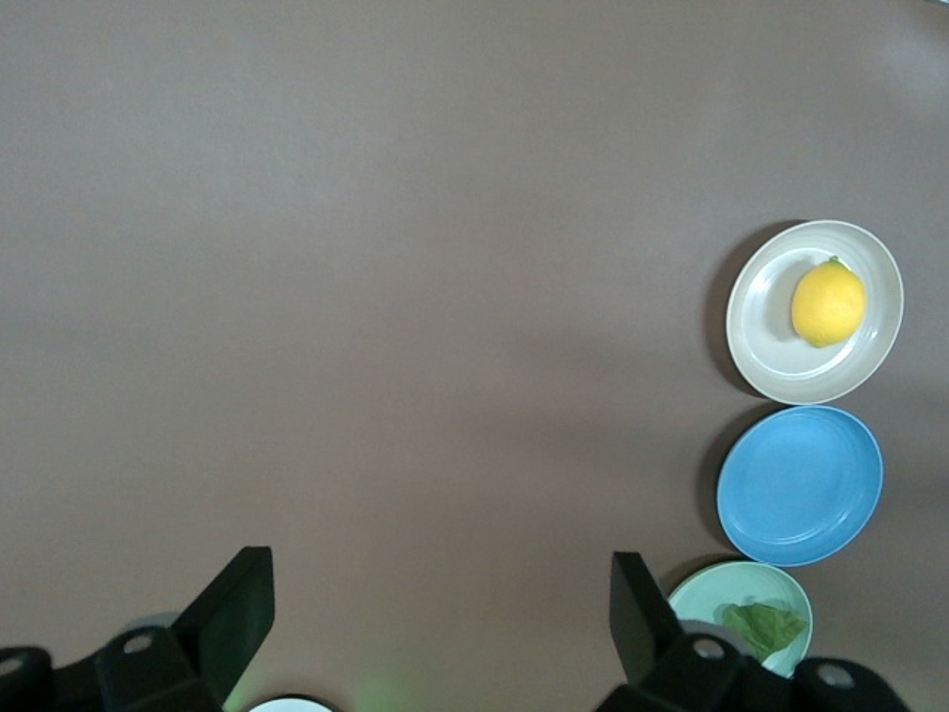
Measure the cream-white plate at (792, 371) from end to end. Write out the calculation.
Physical span ≈ 19.6 cm
Edges: (747, 379), (882, 244)
Apparent span = √((882 - 747)² + (379 - 244)²) = 191 px
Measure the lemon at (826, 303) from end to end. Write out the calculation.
Physical span ≈ 7.2 cm
Edges: (801, 279), (854, 331)
Apparent span = √((854 - 801)² + (331 - 279)²) = 74 px
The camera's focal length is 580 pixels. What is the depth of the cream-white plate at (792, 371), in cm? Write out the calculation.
Distance from the camera = focal length × physical span / apparent span = 580 × 19.6 / 191 = 59.5 cm
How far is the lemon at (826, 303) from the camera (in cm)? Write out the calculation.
Distance from the camera = focal length × physical span / apparent span = 580 × 7.2 / 74 = 56.4 cm
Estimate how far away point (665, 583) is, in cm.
68.9
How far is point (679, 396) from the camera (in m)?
0.64
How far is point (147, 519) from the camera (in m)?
0.62
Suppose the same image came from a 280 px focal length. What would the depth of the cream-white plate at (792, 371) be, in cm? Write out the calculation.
Distance from the camera = focal length × physical span / apparent span = 280 × 19.6 / 191 = 28.7 cm
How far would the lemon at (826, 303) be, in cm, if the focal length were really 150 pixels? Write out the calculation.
Distance from the camera = focal length × physical span / apparent span = 150 × 7.2 / 74 = 14.6 cm
